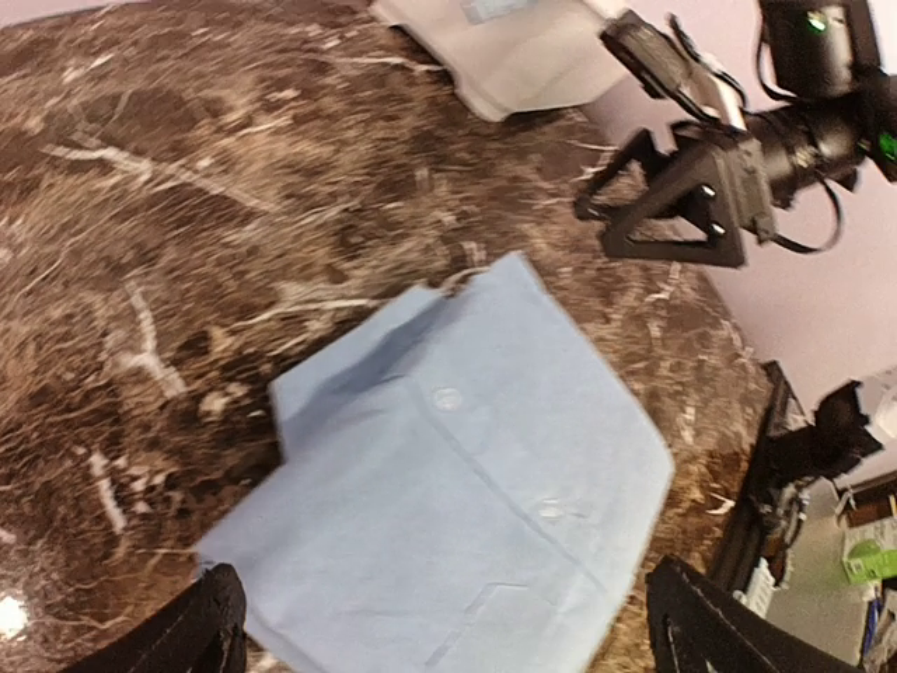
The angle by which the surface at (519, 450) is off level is 7 degrees.
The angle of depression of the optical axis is 49 degrees.
